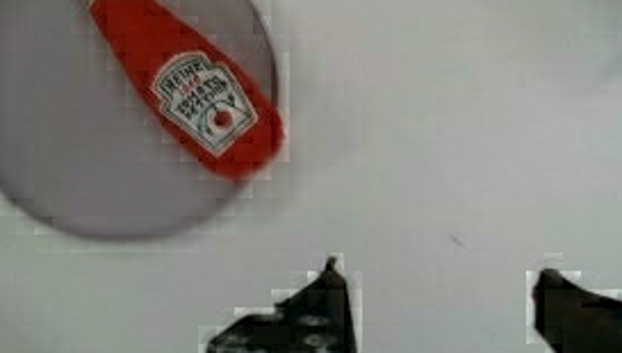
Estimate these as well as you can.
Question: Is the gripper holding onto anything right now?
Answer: No, there is nothing between its open fingers.

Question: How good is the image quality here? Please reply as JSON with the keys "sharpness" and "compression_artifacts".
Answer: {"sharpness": "low", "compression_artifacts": true}

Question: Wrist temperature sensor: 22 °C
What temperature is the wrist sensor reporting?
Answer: 22 °C

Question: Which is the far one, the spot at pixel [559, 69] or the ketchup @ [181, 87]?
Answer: the spot at pixel [559, 69]

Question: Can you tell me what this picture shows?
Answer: A red Heinz tomato ketchup bottle lies on a round grey plate-like surface against a pale background, with two dark gripper fingers at the bottom edge.

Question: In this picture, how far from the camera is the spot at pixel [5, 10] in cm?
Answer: 51.7 centimeters

